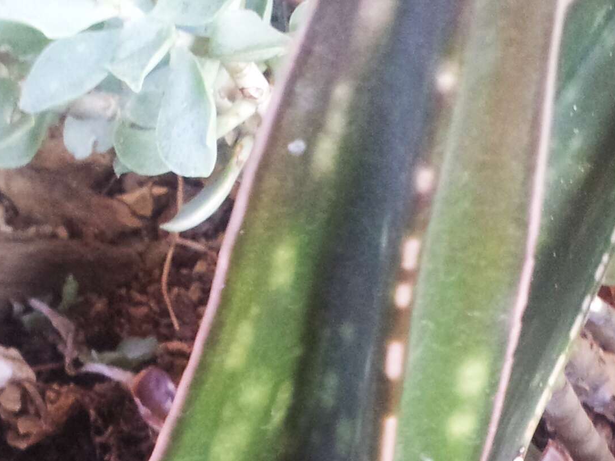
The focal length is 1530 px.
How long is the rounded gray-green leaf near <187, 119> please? 4 centimetres
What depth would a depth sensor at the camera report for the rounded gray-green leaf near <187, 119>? 43 centimetres
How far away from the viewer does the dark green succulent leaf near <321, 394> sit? 30 centimetres
